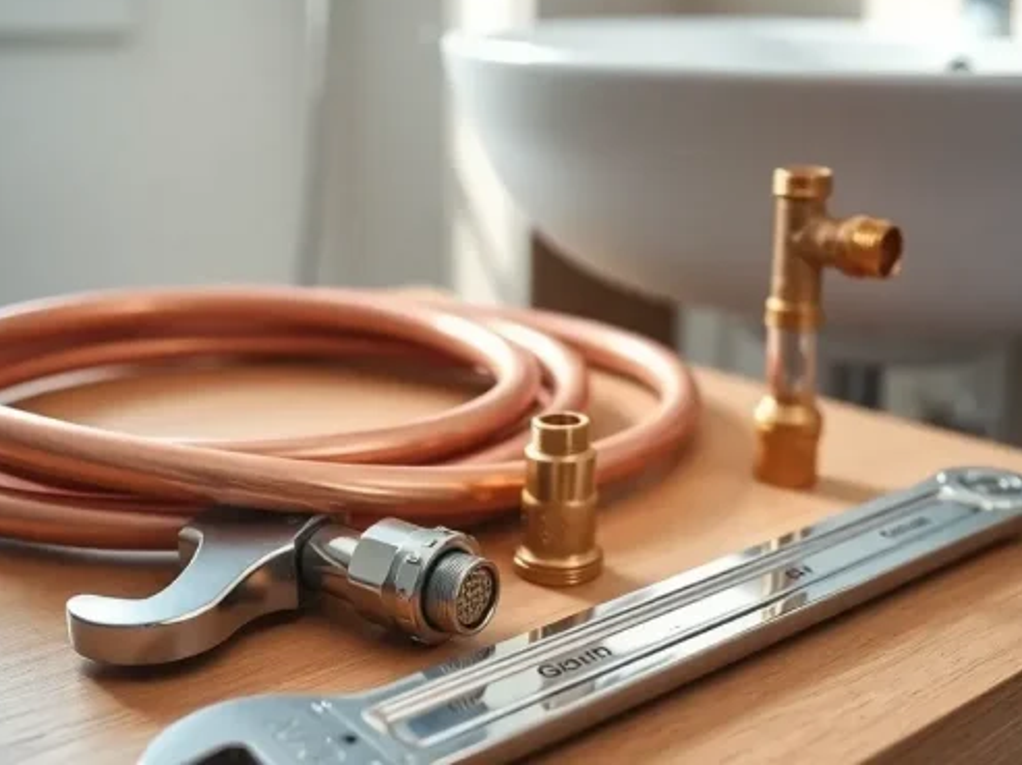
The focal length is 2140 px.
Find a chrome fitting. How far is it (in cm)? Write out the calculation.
Position in the image: (291, 579)
Opposite edges: (67, 608), (490, 562)
Apparent span = sqrt((490 - 67)^2 + (608 - 562)^2) = 425 px
Real span ≈ 12.3 cm
Depth = focal length * real span / apparent span = 2140 * 12.3 / 425 = 61.9 cm
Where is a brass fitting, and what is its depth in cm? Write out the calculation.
Position in the image: (803, 316)
Opposite edges: (778, 482), (828, 171)
Apparent span = sqrt((828 - 778)^2 + (482 - 171)^2) = 315 px
Real span ≈ 11.0 cm
Depth = focal length * real span / apparent span = 2140 * 11.0 / 315 = 74.7 cm
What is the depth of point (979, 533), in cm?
69.8
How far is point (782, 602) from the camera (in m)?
0.638
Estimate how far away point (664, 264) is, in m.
0.874
